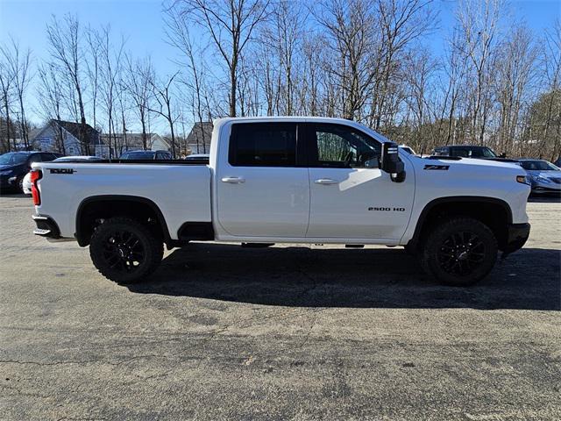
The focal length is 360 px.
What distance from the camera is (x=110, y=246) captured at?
4.65 meters

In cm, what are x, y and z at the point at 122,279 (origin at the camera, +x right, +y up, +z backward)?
(-203, -88, -467)

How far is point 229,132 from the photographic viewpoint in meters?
4.54

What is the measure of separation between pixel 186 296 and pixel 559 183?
49.1 ft

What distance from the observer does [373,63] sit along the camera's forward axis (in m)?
18.7

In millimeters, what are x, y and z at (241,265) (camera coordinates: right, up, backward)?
(-594, -834, -5547)

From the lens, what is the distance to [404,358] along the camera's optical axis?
3.02 metres

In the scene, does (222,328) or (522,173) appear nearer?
(222,328)

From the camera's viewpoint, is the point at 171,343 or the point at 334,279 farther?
the point at 334,279

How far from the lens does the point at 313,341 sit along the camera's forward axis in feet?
10.8

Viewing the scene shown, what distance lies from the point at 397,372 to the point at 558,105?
30920 mm

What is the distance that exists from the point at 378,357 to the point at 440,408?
67 cm

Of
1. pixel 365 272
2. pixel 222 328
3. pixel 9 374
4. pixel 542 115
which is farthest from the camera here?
pixel 542 115

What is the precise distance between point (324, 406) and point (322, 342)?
829mm

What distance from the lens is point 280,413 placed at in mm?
2395

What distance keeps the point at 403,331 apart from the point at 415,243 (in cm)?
139

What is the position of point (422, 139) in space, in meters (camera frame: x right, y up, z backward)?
(10.81, 5.36, -27.64)

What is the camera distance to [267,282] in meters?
4.78

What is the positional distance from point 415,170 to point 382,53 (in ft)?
54.1

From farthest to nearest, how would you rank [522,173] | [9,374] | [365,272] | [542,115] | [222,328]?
[542,115] > [365,272] > [522,173] > [222,328] > [9,374]

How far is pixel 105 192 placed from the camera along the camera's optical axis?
446 centimetres

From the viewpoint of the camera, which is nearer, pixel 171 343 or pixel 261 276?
pixel 171 343

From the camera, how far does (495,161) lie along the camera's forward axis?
186 inches
